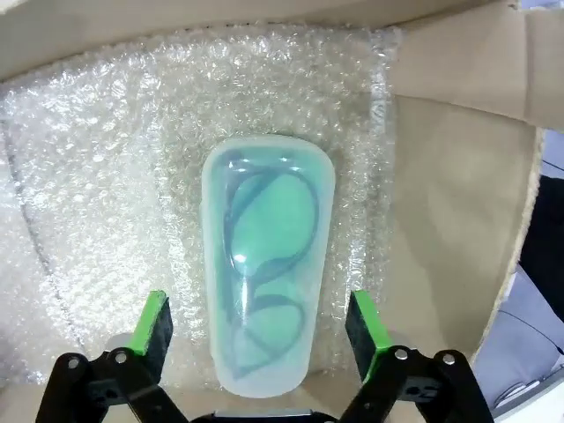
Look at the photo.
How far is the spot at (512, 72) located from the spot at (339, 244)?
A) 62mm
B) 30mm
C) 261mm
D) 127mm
D
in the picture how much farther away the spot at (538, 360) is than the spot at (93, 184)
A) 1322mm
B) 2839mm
A
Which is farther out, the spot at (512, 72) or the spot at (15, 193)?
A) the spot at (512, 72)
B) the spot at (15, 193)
B
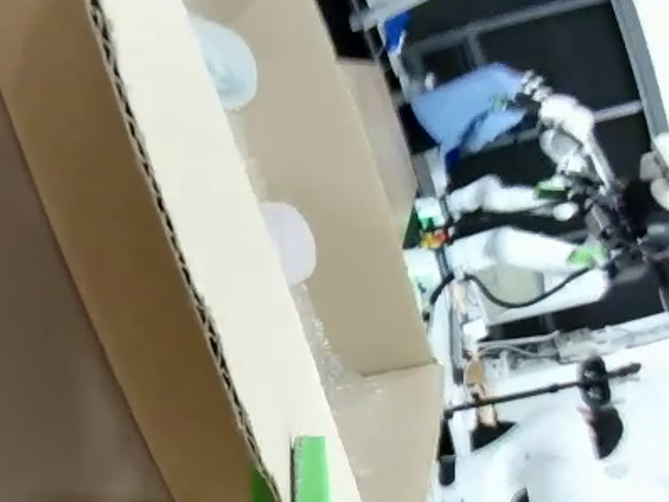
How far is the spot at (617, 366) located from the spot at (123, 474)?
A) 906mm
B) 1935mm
B
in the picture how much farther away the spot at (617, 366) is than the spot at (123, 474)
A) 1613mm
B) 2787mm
A
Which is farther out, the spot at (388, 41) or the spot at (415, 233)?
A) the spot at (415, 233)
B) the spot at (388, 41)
B
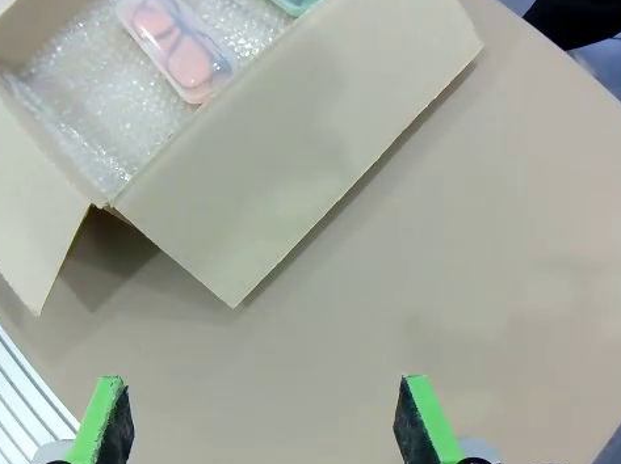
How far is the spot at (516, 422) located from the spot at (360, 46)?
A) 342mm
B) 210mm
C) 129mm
A
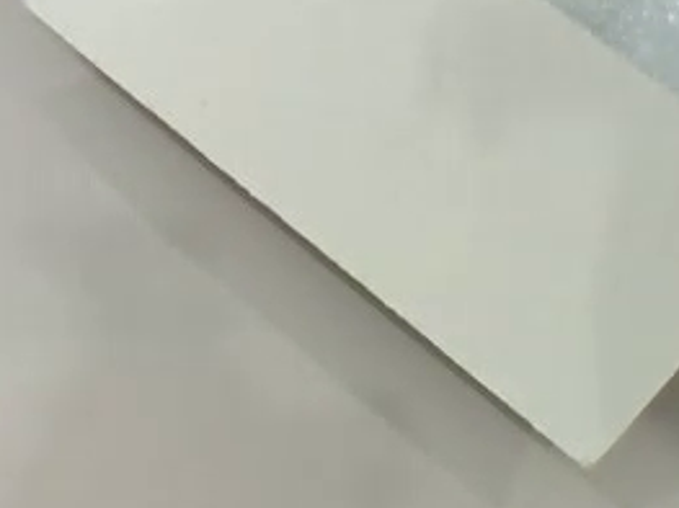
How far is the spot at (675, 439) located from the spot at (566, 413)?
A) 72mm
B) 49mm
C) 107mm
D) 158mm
A
